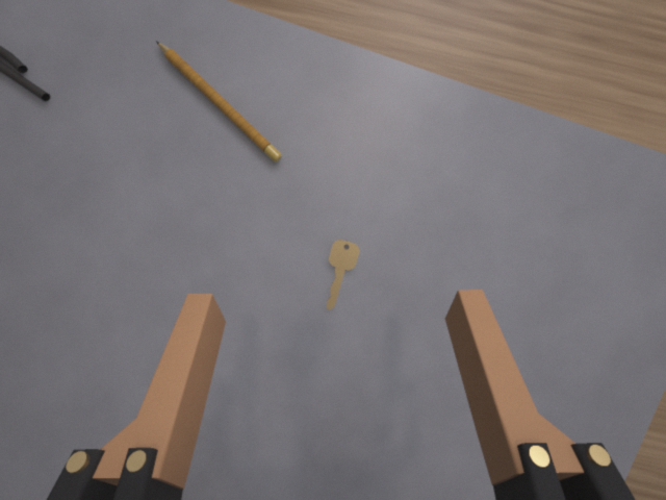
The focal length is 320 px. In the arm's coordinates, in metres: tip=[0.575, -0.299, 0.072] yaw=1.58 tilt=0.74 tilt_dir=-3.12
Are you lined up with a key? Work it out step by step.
Key: pixel (340, 265)
Spot straight below the gripper: (335, 269)
Error right in the picture ≈ 0.004 m
Error up in the picture ≈ 0.003 m
Picture right, in the arm's axes = (cos(yaw), sin(yaw)) = (cos(1.58), sin(1.58)) = (-0.009, 1.000)
Picture up, in the arm's axes = (-sin(yaw), cos(yaw)) = (-1.000, -0.009)
Move = error right × picture right + error up × picture up = 0.004 × (-0.009, 1.000) + 0.003 × (-1.000, -0.009) = (-0.003, 0.004) m
Goal = tip + move = (0.575, -0.299) + (-0.003, 0.004) = (0.572, -0.295) m
Distance to move = √((-0.003)² + 0.004²) = 0.005 m
Lined up (within 0.02 m)? 0.005 < 0.02, so yes
